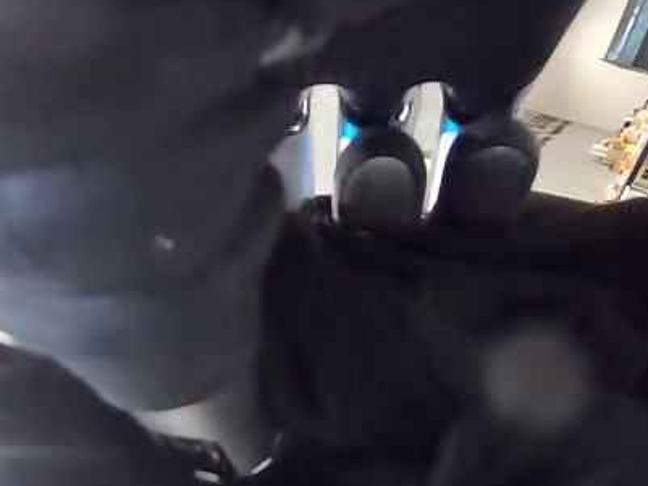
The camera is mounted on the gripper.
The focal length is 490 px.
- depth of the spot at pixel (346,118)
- Roughly 3.4 inches.
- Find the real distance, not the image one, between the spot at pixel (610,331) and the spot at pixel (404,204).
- Roughly 1.6 inches.
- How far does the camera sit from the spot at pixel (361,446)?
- Roughly 2.9 inches.
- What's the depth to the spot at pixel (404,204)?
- Roughly 3.3 inches.
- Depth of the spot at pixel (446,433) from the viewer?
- Roughly 2.8 inches.
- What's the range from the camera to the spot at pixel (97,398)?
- Roughly 2.8 inches.
